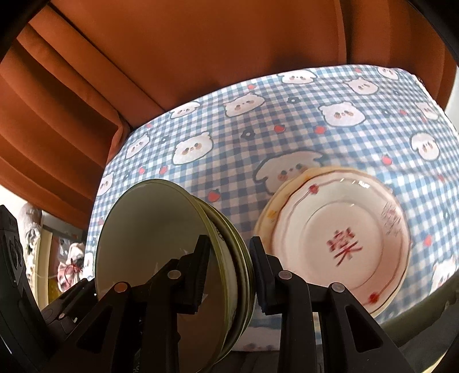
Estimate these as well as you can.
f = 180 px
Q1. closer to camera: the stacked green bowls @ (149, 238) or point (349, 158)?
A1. the stacked green bowls @ (149, 238)

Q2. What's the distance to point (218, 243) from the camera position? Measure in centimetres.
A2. 8.6 cm

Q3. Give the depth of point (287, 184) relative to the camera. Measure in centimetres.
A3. 21.9 cm

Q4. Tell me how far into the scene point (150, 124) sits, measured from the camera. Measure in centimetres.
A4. 49.9 cm

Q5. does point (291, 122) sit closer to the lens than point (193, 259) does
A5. no

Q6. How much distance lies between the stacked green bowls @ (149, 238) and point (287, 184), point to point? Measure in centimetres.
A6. 17.4 cm

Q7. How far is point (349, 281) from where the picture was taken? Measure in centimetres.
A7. 15.3 cm

